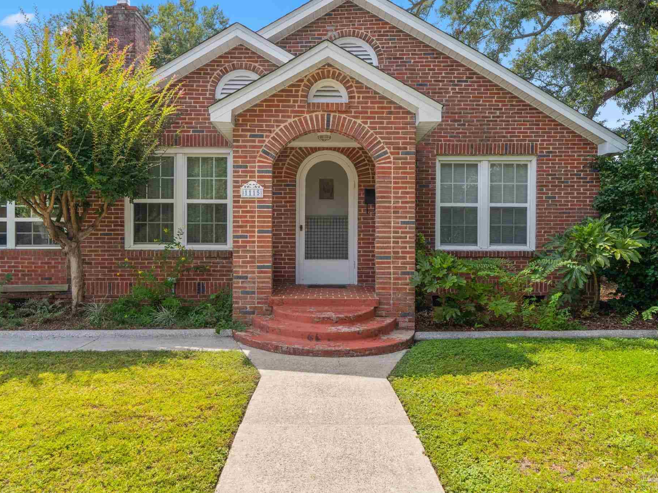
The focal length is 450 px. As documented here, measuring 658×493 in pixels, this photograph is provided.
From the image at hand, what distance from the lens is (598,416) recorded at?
12.5 feet

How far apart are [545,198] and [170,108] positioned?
672cm

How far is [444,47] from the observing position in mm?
8707

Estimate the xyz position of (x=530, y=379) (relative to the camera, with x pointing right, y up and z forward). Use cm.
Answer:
(209, -138, 471)

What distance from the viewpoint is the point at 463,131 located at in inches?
338

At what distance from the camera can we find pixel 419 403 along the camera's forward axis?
13.4 feet

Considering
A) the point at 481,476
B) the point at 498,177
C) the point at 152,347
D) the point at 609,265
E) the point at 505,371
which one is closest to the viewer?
the point at 481,476

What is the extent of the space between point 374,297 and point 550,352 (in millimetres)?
2512

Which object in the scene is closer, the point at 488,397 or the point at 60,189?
the point at 488,397

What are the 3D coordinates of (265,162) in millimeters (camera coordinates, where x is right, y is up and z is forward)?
(-941, 1250, 6765)

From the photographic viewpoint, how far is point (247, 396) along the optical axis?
4211 millimetres

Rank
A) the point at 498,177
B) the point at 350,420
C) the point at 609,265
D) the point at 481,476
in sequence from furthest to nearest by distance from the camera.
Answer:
1. the point at 498,177
2. the point at 609,265
3. the point at 350,420
4. the point at 481,476

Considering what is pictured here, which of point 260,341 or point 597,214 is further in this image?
point 597,214

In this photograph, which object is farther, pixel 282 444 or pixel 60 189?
pixel 60 189

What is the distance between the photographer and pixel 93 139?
21.6 ft

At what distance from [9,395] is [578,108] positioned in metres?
18.1

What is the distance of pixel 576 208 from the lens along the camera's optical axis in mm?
8413

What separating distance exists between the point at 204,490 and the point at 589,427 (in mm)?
2954

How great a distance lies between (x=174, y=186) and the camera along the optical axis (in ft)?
27.3

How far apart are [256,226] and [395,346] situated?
2.65 meters

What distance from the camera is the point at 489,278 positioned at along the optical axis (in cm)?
810

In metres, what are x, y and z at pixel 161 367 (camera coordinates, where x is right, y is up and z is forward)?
(-1.85, -1.34, 5.00)

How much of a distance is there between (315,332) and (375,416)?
2348 mm
